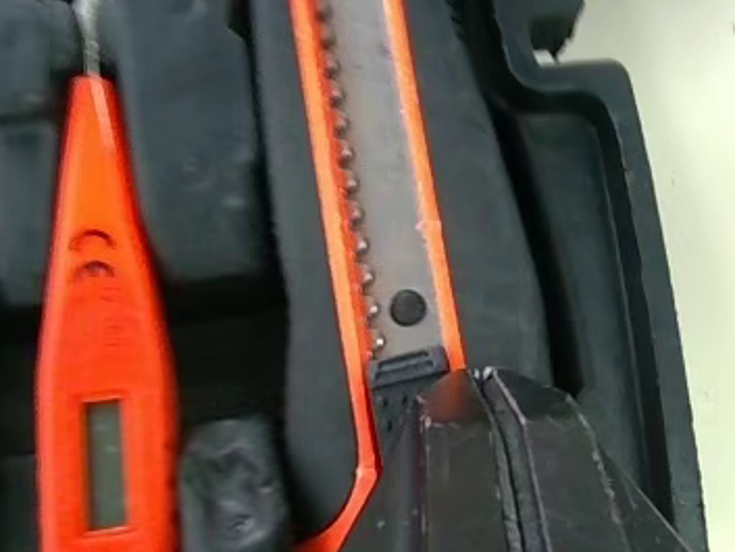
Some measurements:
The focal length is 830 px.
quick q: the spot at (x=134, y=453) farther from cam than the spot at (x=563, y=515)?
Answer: Yep.
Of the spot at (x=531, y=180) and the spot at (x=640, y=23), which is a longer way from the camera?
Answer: The spot at (x=640, y=23).
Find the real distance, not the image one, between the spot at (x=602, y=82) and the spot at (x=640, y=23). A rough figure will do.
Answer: About 0.05 metres.
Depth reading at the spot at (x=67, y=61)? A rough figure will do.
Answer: About 0.13 metres.
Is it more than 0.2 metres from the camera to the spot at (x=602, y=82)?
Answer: Nope.
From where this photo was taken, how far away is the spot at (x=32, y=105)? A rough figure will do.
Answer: About 0.13 metres.
